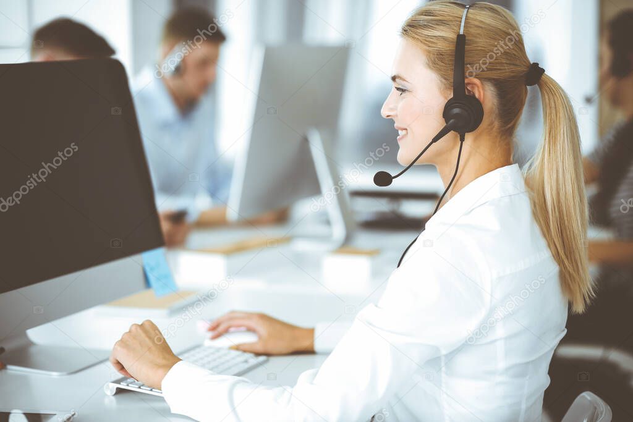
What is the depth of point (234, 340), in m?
3.137
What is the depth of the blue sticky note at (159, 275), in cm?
324.8
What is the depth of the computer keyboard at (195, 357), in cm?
305.1
